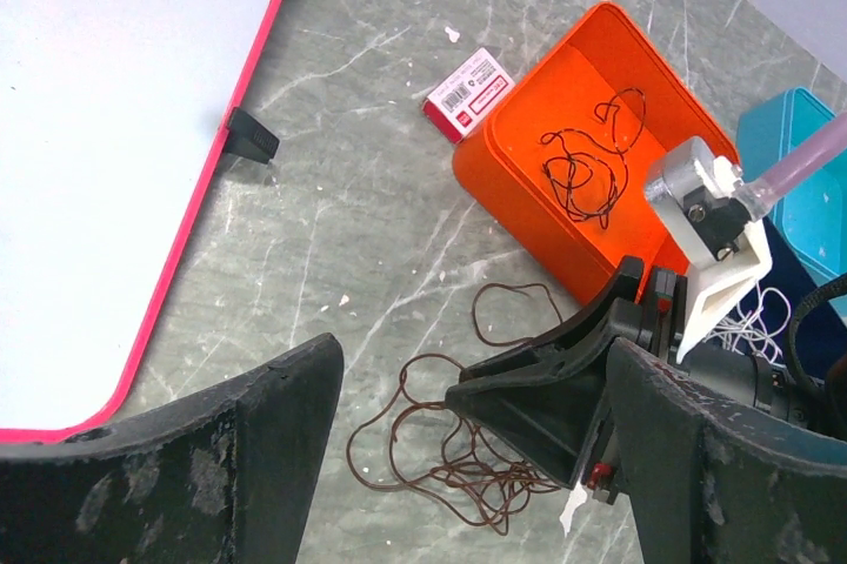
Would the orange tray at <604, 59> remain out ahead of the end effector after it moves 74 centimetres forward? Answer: Nope.
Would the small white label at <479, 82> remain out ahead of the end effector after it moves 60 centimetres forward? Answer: Nope.
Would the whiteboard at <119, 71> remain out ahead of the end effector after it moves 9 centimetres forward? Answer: Yep.
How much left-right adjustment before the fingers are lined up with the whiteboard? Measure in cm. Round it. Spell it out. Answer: Eighteen centimetres left.
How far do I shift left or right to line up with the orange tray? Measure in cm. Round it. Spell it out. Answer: Ten centimetres right.
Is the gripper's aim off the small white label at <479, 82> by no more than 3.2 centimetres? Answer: Nope.
